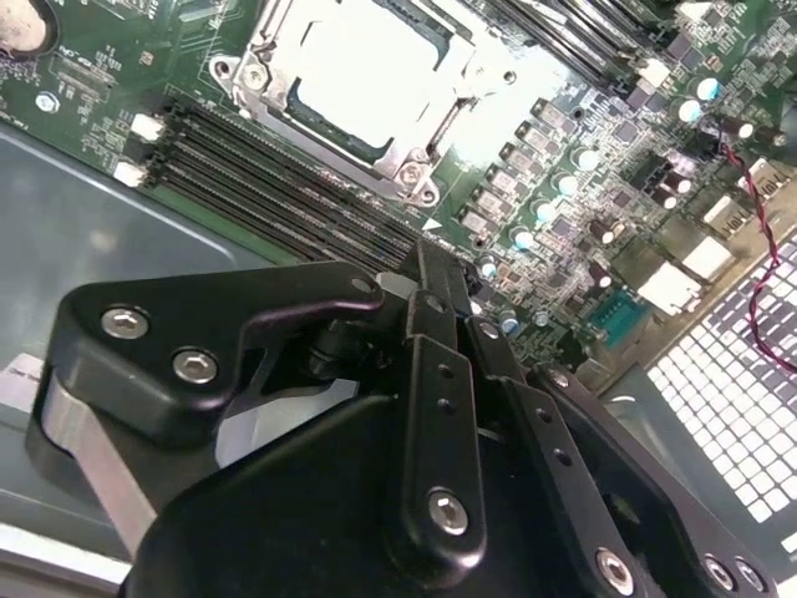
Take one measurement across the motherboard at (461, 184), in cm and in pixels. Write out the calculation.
True size: about 26.2 cm
Edge pixels: (126, 184), (783, 184)
Size in the image = 783 - 126 = 657 px
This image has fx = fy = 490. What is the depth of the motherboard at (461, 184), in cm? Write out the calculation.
Depth = focal length * true size / size in the image = 490 * 26.2 / 657 = 19.5 cm
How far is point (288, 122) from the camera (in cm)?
19.3
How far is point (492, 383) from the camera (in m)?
0.104
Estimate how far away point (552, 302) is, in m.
0.242
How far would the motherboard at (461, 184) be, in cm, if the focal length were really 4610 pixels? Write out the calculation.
Depth = focal length * true size / size in the image = 4610 * 26.2 / 657 = 183.8 cm
